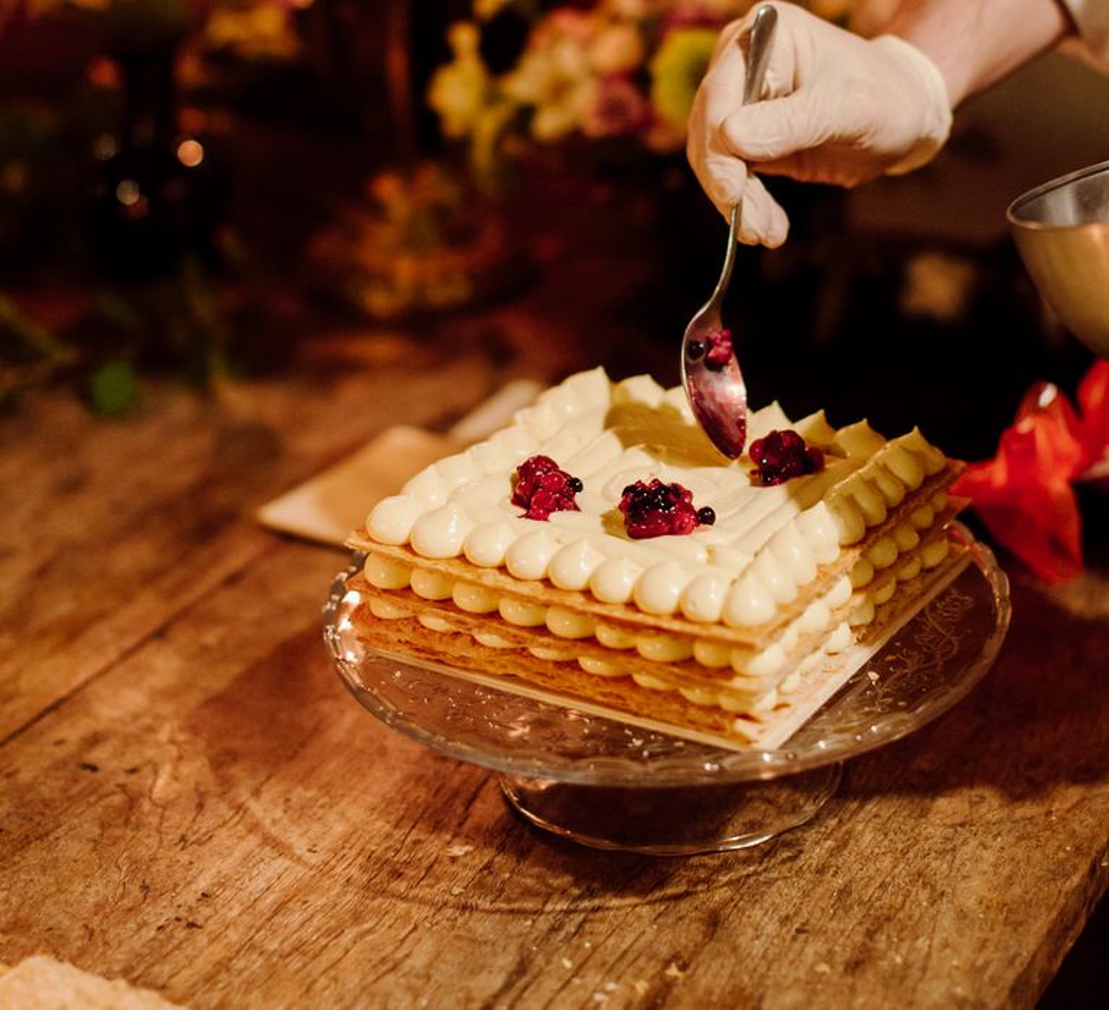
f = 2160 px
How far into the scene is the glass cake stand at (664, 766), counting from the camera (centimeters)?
88.2 cm
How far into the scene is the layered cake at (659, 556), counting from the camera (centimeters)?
91.3 cm
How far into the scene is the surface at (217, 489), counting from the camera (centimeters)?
131.8 cm
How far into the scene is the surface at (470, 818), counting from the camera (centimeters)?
98.2 cm
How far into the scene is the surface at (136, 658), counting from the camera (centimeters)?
111.7 cm
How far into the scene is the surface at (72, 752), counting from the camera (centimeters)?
103.3 cm
